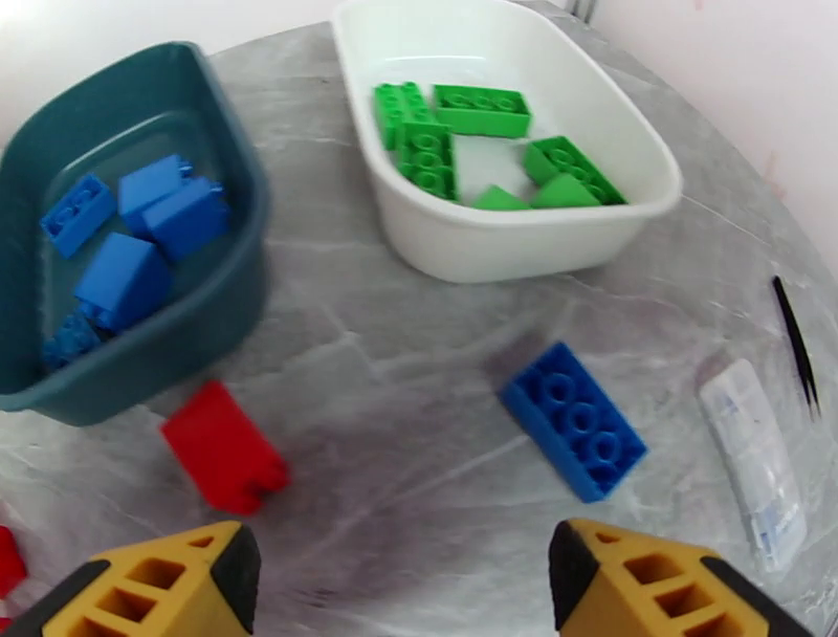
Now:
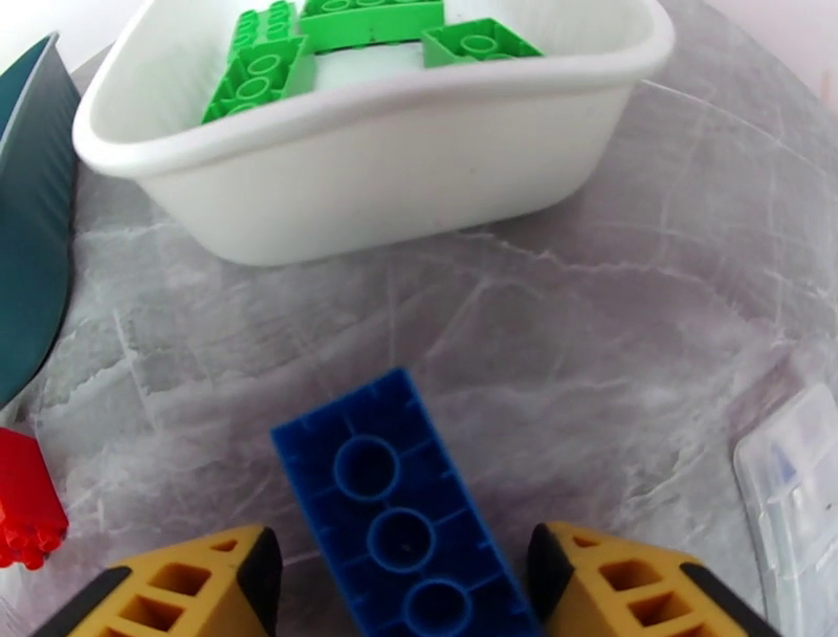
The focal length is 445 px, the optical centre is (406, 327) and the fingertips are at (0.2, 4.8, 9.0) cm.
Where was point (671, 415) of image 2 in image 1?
[665, 373]
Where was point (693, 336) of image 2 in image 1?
[673, 334]
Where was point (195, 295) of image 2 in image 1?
[399, 296]
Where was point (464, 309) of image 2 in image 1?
[564, 315]
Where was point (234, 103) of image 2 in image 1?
[416, 167]
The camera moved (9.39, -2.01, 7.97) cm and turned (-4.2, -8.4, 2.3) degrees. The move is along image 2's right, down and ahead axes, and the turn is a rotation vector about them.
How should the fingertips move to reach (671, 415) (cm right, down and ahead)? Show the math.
Same point in image 1: (665, 373)
Lens distortion: too large to triangulate
Estimated depth ≈ 10.2 cm
Right of the camera ≈ 7.3 cm
Down from the camera ≈ 2.4 cm
From the fingertips = (right, down, depth) - fingertips = (7.3, 2.4, 10.2) - (0.2, 4.8, 9.0) = (7.1, -2.4, 1.2) cm
Between the fingers? no
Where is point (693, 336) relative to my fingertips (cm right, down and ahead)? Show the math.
Same point in image 1: (673, 334)
Lens distortion: too large to triangulate
Estimated depth ≈ 10.9 cm
Right of the camera ≈ 8.5 cm
Down from the camera ≈ 0.3 cm
From the fingertips = (right, down, depth) - fingertips = (8.5, 0.3, 10.9) - (0.2, 4.8, 9.0) = (8.3, -4.5, 1.9) cm
Between the fingers? no
